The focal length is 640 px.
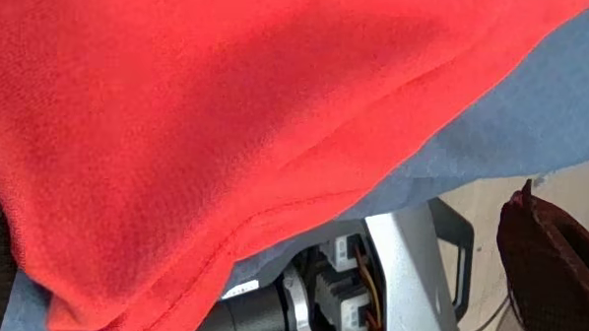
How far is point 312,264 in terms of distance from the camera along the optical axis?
2.577ft

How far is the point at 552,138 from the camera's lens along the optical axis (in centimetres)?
24.7

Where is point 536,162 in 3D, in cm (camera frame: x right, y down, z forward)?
(8.8, -0.1, 25.1)

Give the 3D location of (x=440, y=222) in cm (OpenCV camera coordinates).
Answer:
(16.4, 6.6, 75.9)

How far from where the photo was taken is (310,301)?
76.6 cm

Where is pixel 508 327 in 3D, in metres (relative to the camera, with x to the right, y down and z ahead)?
(0.394, 0.304, 1.231)

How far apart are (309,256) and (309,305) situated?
0.198 ft

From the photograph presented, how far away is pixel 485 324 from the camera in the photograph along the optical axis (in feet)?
3.936

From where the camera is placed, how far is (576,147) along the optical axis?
0.837 ft

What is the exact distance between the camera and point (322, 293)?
0.820 m

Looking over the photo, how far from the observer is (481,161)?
23.8cm

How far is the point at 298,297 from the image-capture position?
735 mm

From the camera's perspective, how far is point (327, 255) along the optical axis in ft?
2.638
